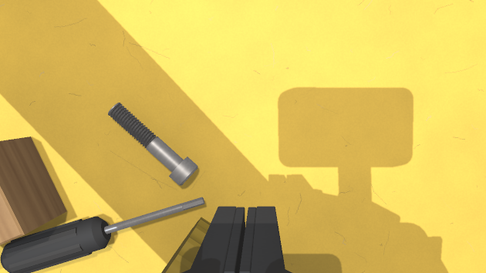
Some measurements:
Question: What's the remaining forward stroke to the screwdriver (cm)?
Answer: 6.6cm in the pointing direction.

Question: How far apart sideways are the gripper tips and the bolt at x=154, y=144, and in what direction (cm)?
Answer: 4.6cm to the left or so.

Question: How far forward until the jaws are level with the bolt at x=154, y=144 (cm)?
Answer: 8.1cm more.

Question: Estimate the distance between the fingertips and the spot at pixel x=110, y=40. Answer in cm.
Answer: I'd put it at 13.0cm.

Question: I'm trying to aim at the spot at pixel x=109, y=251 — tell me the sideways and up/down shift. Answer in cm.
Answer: Needs 7.2cm to the left and 4.9cm down to point at the spot at pixel x=109, y=251.

